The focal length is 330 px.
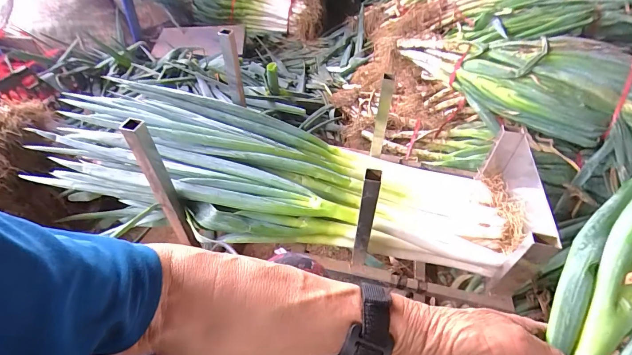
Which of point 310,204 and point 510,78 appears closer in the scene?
point 310,204

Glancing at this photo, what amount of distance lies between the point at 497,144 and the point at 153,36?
60.69 inches

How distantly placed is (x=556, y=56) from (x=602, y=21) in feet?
1.232

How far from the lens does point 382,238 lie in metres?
0.604

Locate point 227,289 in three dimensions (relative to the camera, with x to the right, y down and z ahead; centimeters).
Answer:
(-6.8, 8.6, 25.2)

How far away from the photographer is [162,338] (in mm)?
249

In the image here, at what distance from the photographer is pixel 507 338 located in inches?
9.17

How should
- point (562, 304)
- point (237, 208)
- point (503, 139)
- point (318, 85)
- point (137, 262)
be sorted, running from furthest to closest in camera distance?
point (318, 85)
point (503, 139)
point (237, 208)
point (562, 304)
point (137, 262)

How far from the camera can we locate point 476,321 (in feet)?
0.811

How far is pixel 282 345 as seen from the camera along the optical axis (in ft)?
0.834

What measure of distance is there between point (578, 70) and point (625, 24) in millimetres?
417

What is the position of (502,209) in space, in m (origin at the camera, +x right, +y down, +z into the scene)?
(0.369, 0.063, 0.656)

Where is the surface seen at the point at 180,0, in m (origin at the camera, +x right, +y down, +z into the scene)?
(-0.646, -0.842, 1.577)

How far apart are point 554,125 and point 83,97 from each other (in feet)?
3.644

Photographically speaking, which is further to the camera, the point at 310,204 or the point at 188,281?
the point at 310,204

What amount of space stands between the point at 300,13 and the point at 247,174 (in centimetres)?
96.1

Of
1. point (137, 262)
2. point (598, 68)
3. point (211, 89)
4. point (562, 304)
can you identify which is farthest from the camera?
point (211, 89)

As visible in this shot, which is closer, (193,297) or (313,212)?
(193,297)

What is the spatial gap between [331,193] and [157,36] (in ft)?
4.444

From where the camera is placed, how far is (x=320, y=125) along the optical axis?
3.573ft

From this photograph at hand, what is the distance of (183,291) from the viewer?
24.8 cm

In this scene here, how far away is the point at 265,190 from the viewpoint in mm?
607

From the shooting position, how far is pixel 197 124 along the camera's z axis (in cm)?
68.9
